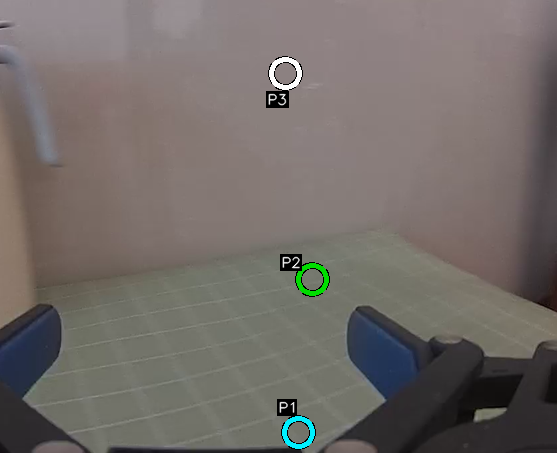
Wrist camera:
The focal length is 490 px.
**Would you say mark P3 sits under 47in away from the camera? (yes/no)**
yes

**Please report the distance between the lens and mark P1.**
roughly 12in

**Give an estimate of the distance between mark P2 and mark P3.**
roughly 10in

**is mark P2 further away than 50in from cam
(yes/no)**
no

